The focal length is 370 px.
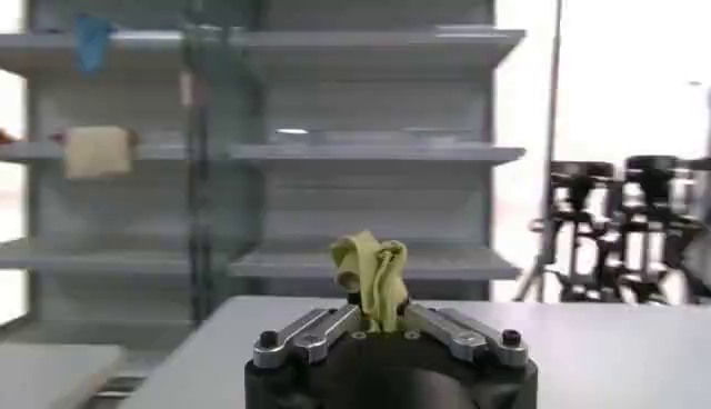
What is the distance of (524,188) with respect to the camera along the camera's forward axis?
4.856 feet

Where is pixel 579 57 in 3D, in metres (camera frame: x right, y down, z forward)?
(0.963, -0.656, 1.571)

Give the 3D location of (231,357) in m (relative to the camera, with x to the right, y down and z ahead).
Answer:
(-0.164, 0.195, 0.480)

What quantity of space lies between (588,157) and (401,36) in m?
1.086

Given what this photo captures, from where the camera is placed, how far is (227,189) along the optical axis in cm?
114.8

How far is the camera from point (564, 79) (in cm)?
157.8

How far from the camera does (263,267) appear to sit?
112.7 centimetres

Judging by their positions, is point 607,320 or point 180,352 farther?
point 607,320

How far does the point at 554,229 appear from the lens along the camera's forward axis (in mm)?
1329

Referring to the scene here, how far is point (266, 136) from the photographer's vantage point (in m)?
1.474

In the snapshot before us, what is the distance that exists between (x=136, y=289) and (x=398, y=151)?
1184 millimetres

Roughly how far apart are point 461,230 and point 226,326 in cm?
108.3

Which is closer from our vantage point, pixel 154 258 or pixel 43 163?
pixel 154 258

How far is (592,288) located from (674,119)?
103.8cm

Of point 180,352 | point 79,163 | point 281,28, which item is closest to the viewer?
point 180,352

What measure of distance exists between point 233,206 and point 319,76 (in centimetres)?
62.3

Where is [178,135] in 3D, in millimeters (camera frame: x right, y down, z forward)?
(-716, -298, 1466)

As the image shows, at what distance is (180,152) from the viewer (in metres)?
1.063

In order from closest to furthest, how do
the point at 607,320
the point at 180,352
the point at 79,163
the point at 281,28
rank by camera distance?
the point at 180,352 → the point at 607,320 → the point at 79,163 → the point at 281,28

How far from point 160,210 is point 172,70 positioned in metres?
0.549

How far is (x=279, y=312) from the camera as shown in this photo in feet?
2.041

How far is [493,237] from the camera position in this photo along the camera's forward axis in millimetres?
1448

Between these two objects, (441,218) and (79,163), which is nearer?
(79,163)
